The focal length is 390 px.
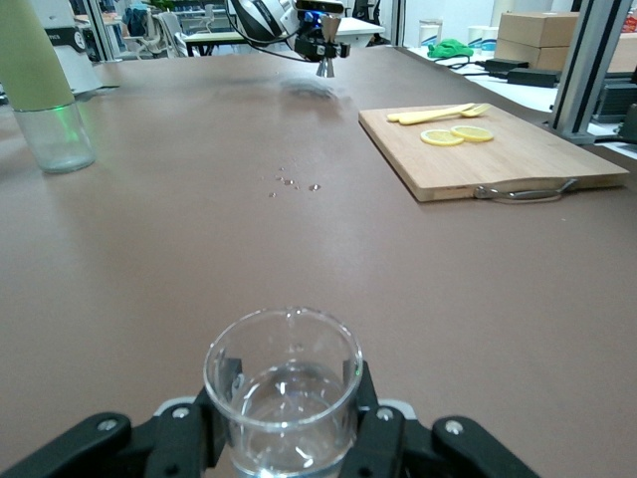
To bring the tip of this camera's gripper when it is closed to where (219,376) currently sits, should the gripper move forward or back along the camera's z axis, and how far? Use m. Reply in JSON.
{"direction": "back", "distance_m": 0.029}

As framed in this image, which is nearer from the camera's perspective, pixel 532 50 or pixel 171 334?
pixel 171 334

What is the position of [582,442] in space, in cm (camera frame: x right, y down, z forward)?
(12.6, 9.7, 18.4)

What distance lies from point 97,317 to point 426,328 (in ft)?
0.756

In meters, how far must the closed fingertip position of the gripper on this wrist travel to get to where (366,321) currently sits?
0.105

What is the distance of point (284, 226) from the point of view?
1.224 feet

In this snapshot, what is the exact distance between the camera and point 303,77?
106.7cm

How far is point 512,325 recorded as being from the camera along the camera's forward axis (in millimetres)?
252

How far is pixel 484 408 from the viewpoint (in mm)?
202

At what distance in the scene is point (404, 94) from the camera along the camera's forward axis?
2.756 feet

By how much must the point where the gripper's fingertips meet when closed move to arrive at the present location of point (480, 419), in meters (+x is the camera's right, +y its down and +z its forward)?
(0.093, 0.032, 0.033)

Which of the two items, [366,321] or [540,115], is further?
[540,115]

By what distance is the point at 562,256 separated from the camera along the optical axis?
0.314 meters

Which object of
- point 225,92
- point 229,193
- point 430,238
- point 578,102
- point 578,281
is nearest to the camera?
point 578,281

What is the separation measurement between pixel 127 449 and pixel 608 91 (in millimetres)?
775

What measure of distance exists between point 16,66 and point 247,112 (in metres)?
0.377

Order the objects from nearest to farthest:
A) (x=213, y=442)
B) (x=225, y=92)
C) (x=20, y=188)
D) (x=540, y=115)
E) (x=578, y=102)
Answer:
1. (x=213, y=442)
2. (x=20, y=188)
3. (x=578, y=102)
4. (x=540, y=115)
5. (x=225, y=92)

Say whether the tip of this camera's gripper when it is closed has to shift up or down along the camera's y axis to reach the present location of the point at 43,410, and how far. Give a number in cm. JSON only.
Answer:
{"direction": "down", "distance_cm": 3.4}

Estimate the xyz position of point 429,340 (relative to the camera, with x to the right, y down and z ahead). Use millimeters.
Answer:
(69, 63, 243)

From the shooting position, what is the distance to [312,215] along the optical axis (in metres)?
0.389

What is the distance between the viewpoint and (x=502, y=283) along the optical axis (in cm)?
28.9

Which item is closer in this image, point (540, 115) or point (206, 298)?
point (206, 298)

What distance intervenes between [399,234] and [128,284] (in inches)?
9.18

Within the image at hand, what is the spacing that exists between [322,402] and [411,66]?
3.909 ft

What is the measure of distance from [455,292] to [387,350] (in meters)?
0.078

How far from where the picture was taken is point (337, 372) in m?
0.150

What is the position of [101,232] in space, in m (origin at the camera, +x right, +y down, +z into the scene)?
(-0.217, -0.008, 0.378)
